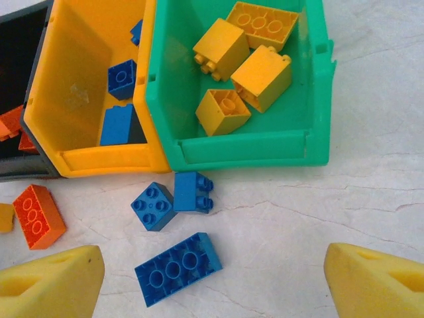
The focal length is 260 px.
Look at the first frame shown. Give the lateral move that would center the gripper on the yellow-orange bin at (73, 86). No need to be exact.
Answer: 14cm left
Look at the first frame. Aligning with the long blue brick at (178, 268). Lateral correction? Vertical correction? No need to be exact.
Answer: 3cm left and 10cm down
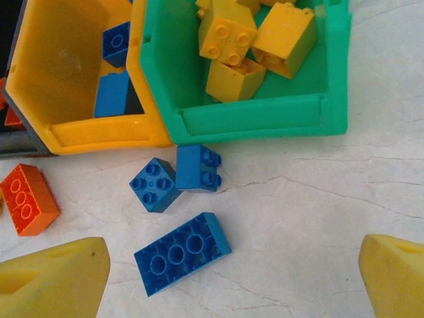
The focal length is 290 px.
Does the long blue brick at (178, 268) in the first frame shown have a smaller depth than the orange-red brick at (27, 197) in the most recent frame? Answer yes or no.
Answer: yes
